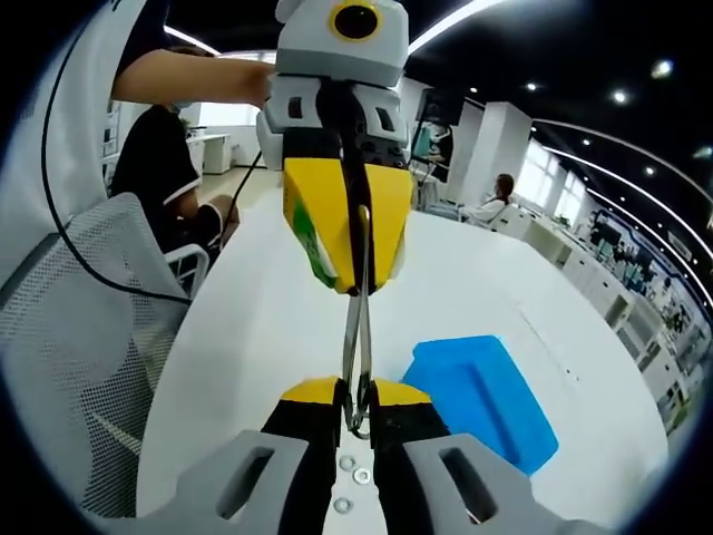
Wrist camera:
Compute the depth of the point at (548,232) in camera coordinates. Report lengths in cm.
220.8 cm
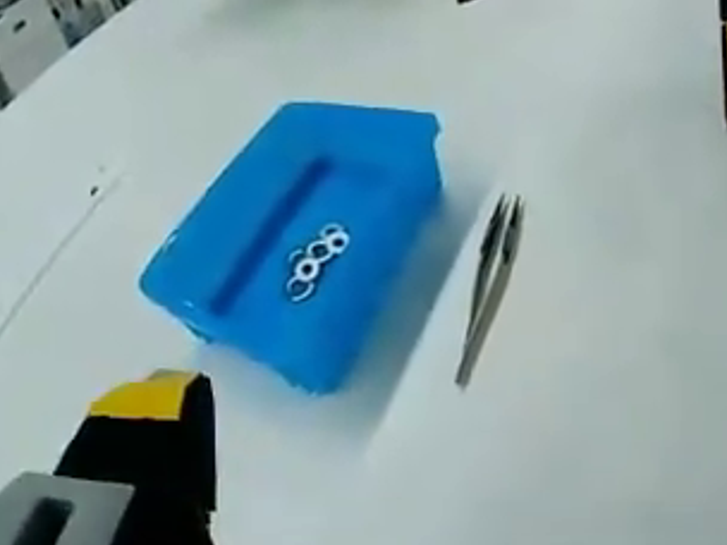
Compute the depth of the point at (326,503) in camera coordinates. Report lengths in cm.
22.1 cm
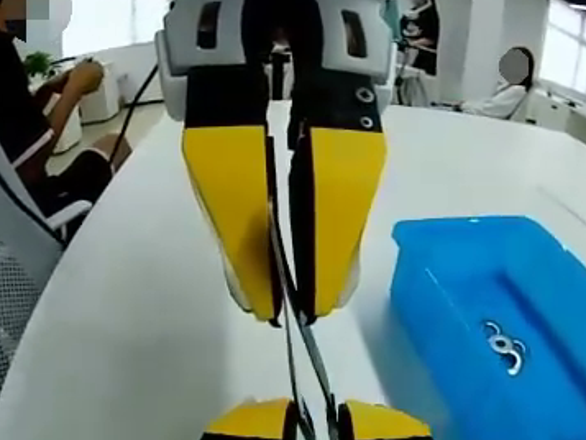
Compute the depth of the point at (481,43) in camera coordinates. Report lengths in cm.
328.4 cm
